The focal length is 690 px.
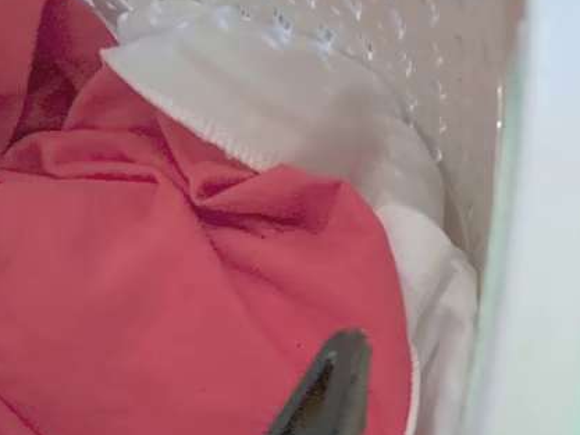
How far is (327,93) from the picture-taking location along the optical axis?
0.211 meters

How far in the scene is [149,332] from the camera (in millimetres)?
192

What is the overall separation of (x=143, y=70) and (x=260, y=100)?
0.033 m

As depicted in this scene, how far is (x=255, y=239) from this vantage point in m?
0.197

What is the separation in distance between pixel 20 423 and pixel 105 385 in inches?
1.00

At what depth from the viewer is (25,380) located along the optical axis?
0.655 feet

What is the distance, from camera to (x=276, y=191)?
0.198 metres

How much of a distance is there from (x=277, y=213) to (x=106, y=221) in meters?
0.045

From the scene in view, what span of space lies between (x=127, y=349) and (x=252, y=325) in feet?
0.107

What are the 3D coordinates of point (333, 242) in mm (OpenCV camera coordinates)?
(12, 7, 193)

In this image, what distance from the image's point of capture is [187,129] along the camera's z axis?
0.699 feet

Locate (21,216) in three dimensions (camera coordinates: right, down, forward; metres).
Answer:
(-0.069, 0.000, 0.204)

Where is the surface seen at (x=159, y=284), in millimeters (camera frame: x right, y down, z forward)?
(-33, 18, 193)

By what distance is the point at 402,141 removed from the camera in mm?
209

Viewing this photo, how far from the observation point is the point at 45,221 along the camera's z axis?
0.203 metres

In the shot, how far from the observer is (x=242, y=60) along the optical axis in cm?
21.4
